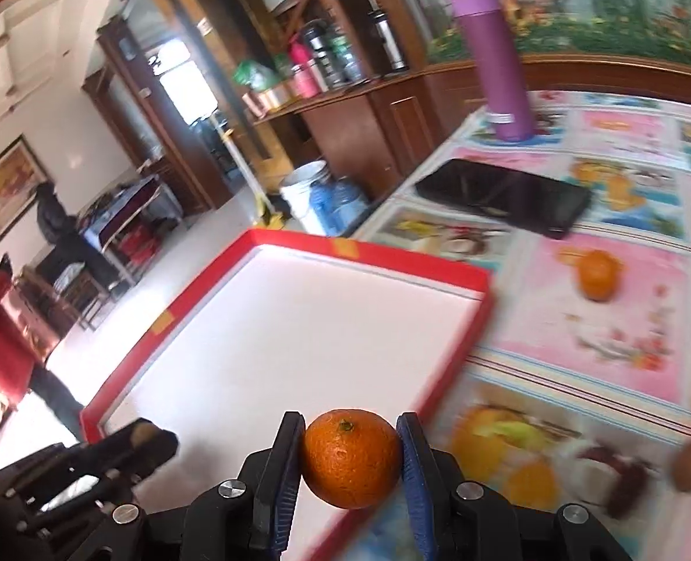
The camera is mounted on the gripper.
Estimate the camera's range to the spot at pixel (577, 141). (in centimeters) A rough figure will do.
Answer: It's 35 cm away.
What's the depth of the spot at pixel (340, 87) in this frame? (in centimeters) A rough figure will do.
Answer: I'd estimate 148 cm.
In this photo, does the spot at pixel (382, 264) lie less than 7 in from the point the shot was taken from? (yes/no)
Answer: No
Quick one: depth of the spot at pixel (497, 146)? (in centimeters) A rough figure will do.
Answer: It's roughly 40 cm from the lens.
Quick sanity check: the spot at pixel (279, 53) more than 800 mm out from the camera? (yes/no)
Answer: Yes
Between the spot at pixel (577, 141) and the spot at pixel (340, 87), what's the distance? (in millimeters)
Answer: Close to 1373 mm.
